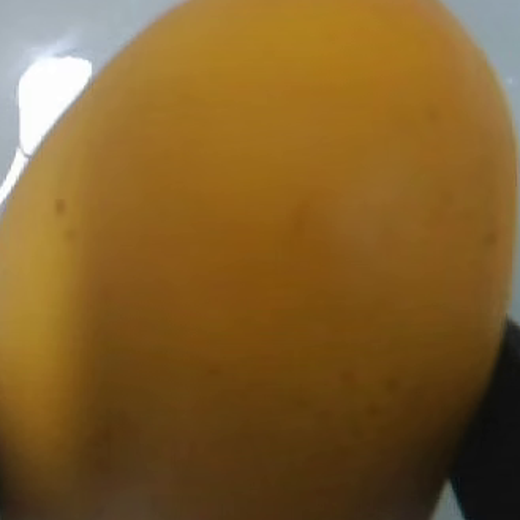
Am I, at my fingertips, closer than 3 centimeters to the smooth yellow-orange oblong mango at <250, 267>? no
